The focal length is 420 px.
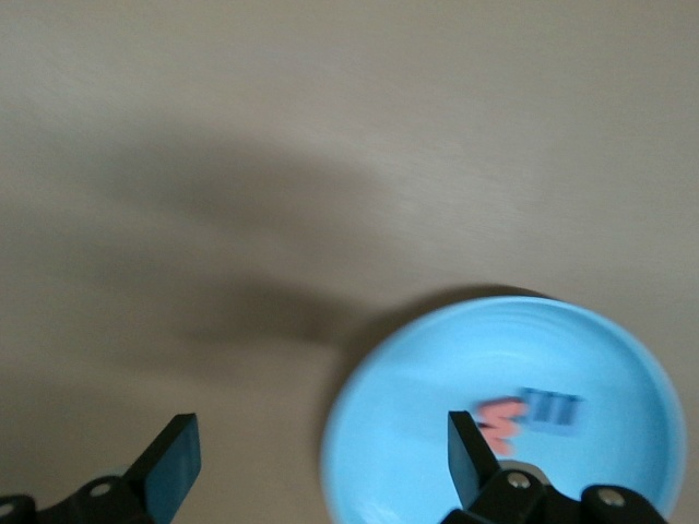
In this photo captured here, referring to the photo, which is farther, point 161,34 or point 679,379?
point 679,379

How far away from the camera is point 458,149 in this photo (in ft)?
0.756

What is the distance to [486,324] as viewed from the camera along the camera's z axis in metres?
0.242

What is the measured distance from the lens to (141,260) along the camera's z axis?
9.32 inches

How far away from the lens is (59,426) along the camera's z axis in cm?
25.3

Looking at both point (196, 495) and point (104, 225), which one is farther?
point (196, 495)

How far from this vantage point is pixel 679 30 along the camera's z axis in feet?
0.729

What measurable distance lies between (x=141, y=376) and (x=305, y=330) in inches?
3.99

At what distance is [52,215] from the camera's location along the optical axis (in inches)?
9.12

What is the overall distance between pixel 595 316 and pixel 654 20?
0.159 metres

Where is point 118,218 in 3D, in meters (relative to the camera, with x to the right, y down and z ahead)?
(-0.129, -0.025, 0.233)

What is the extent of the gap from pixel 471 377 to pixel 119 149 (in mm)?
236

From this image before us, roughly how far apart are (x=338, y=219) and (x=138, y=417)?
16.9cm

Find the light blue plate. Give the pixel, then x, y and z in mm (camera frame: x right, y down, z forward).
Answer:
(437, 360), at (49, 56, 245)

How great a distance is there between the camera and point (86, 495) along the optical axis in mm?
100

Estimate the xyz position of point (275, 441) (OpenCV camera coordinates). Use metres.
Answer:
(-0.046, 0.108, 0.256)

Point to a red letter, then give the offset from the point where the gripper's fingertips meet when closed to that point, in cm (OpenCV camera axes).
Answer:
(501,423), offset (10.0, 3.6, 8.8)

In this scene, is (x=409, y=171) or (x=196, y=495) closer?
(x=409, y=171)

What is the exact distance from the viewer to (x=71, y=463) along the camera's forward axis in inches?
10.12
